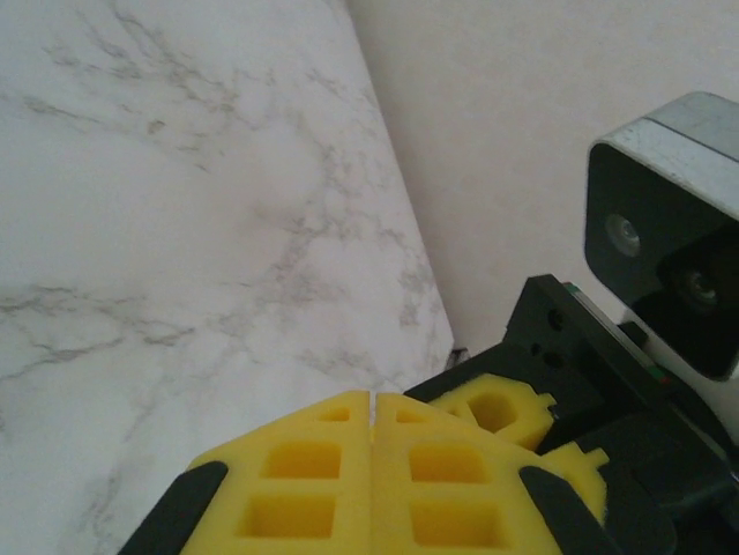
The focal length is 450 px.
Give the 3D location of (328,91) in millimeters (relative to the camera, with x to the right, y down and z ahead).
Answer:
(-40, -185, 456)

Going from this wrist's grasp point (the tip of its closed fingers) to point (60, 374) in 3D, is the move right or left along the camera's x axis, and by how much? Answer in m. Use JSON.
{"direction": "left", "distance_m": 0.112}

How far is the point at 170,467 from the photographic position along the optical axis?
0.19 metres

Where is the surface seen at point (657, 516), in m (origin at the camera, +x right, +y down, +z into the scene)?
(0.057, 0.048, 0.088)

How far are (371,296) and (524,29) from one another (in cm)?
41.1

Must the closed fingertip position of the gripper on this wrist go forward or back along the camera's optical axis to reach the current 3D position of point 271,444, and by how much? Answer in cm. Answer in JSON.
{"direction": "back", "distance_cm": 2.6}

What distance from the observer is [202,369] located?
222mm

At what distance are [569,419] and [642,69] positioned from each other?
1.946ft

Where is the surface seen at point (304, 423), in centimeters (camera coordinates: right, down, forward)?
(-1.1, 2.5, 7.6)

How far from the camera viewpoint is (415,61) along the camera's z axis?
619 millimetres

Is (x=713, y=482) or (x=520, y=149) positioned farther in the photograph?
(x=520, y=149)

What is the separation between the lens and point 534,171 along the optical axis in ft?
2.01

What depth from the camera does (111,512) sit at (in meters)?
0.17

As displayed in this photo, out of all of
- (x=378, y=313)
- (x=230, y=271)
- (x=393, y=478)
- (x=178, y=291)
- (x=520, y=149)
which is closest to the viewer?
(x=393, y=478)

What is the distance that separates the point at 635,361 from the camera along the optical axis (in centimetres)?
11.5

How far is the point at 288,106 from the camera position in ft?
1.21

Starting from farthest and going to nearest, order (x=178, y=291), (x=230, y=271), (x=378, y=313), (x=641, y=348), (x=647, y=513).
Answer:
1. (x=378, y=313)
2. (x=230, y=271)
3. (x=178, y=291)
4. (x=641, y=348)
5. (x=647, y=513)

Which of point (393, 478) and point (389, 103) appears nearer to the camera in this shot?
point (393, 478)

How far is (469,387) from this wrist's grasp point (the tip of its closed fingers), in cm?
3.3

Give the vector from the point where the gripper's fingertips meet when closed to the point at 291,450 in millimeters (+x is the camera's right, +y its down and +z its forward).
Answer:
(-13, -3, -25)

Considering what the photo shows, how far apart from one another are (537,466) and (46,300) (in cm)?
17.4

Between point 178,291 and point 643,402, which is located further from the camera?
point 178,291

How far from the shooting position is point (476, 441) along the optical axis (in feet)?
0.23

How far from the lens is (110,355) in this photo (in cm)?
18.0

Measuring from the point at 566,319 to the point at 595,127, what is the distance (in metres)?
0.54

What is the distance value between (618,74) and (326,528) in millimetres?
651
